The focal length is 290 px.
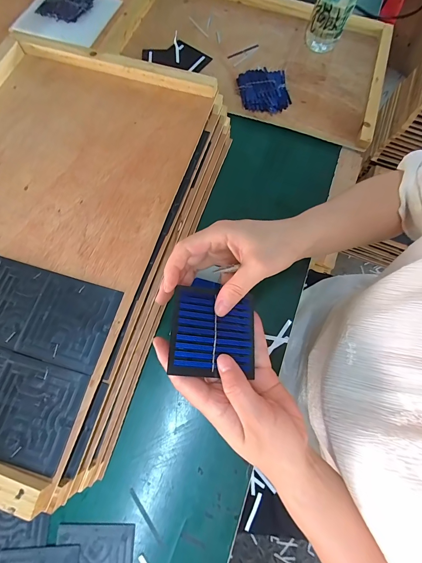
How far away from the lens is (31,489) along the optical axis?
226 millimetres

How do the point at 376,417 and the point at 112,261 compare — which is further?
the point at 112,261

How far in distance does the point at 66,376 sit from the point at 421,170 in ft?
1.376

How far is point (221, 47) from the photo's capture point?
0.504 meters

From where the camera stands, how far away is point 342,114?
47.8 centimetres

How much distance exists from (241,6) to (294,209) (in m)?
0.464

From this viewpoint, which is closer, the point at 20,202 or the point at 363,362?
the point at 363,362

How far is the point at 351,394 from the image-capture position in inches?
10.76

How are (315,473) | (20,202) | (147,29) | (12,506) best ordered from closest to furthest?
(12,506) → (315,473) → (20,202) → (147,29)

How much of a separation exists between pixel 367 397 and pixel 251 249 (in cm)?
16.6

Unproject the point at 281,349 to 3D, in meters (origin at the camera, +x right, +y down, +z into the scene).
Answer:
(0.090, 0.086, 0.378)

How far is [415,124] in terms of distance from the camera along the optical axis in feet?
2.996

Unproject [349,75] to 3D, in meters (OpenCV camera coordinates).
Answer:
(0.246, -0.370, 0.494)

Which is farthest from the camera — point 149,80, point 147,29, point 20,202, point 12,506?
point 147,29

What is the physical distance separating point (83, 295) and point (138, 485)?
22.2 centimetres

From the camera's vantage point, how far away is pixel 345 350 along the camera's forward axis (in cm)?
28.6

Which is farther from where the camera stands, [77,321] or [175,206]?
[175,206]

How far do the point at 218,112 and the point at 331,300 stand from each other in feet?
1.037

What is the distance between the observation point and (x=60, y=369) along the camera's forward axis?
0.264 meters

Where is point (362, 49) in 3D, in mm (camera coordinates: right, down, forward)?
(288, -445, 525)

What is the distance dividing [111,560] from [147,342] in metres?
0.220

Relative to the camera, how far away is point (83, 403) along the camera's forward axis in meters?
0.259

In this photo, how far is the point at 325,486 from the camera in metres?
0.263
